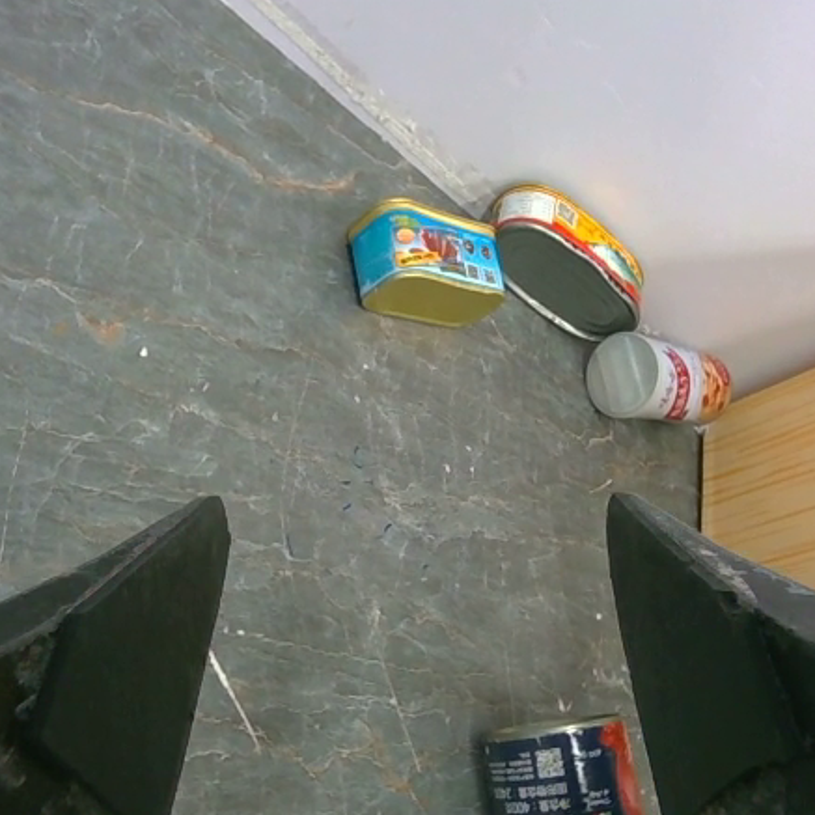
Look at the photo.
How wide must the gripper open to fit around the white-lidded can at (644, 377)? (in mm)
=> A grasp on the white-lidded can at (644, 377) requires a jaw opening of about 60mm.
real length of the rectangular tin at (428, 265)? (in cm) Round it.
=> The overall length of the rectangular tin at (428, 265) works out to 10cm.
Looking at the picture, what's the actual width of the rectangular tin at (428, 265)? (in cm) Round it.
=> To fit around the rectangular tin at (428, 265), the fingers should spread 7cm.
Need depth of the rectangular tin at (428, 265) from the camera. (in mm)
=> The distance from the camera to the rectangular tin at (428, 265) is 428mm.
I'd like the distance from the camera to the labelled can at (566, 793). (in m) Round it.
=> Seen from the camera, the labelled can at (566, 793) lies at a depth of 0.34m.
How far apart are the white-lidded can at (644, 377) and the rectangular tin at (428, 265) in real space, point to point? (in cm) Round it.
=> Measured in 3D, the distance from the white-lidded can at (644, 377) to the rectangular tin at (428, 265) is 21cm.
